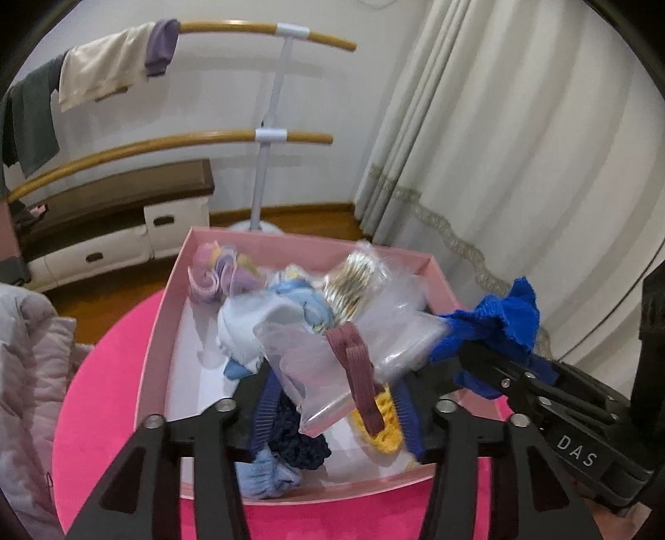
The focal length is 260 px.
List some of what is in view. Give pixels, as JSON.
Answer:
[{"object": "clear plastic bag", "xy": [316, 370]}]

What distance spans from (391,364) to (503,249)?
3.597 feet

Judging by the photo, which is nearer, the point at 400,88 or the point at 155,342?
the point at 155,342

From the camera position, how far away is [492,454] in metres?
0.060

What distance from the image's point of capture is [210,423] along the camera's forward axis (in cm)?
6.4

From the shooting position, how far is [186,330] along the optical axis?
240 mm

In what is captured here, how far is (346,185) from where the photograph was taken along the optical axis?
159.8 cm

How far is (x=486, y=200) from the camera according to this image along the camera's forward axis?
94.6 cm

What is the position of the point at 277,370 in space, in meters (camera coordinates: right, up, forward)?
(-0.023, -0.032, 0.097)

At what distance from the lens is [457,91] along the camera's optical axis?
0.856m

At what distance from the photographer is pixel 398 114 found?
1.210 meters

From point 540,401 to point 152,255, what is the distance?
3.957ft

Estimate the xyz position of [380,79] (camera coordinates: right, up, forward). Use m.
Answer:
(0.227, 1.099, 1.033)

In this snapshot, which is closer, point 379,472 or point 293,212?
point 379,472

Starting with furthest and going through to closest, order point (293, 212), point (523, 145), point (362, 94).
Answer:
point (293, 212) → point (362, 94) → point (523, 145)

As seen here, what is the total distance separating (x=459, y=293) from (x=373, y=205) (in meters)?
0.776

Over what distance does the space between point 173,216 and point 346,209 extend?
1.203 meters

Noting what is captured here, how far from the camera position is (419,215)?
50.62 inches
